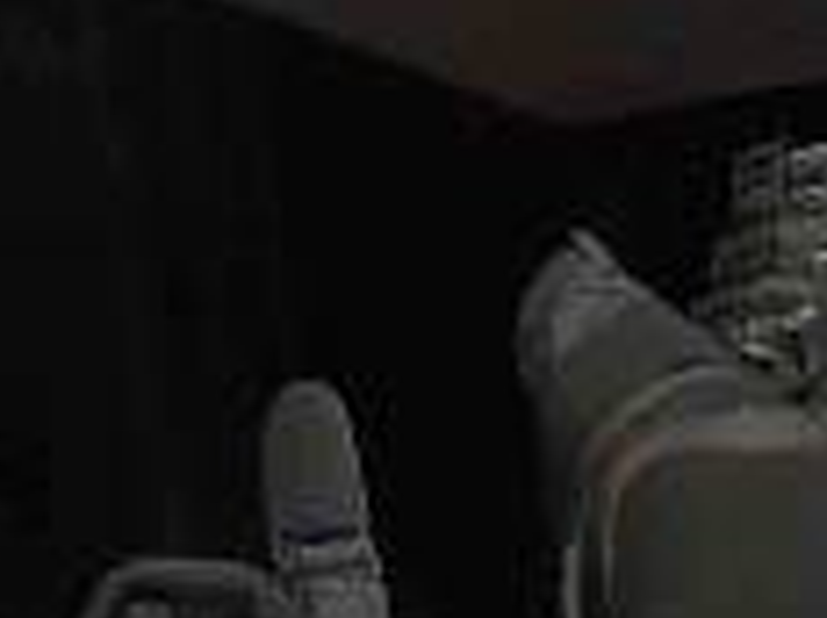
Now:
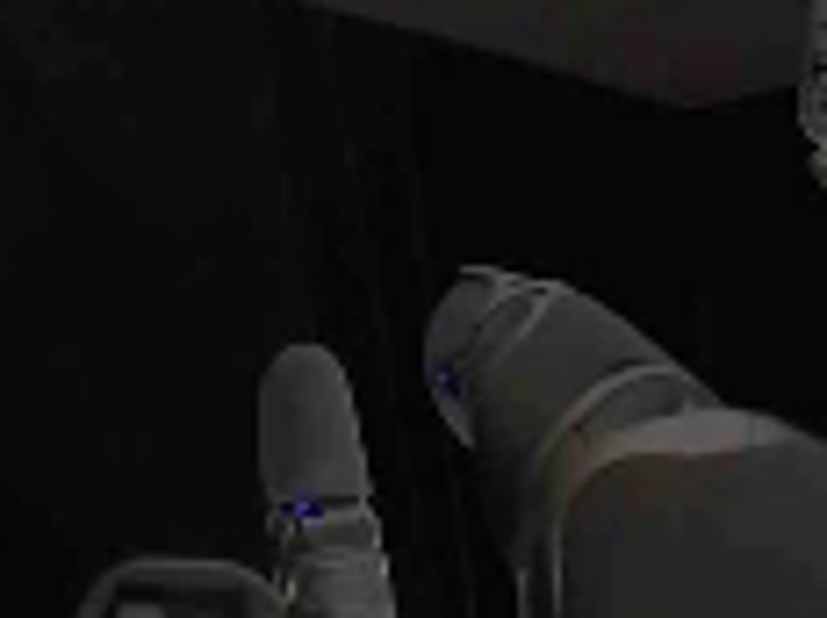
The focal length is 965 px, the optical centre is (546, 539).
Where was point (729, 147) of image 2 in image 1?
[600, 165]
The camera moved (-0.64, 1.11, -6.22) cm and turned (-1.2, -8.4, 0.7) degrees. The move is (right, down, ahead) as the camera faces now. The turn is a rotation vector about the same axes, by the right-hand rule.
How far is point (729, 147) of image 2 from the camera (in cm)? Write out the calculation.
In image 1: (600, 165)
Lens distortion: too large to triangulate
Estimated depth ≈ 99.9 cm
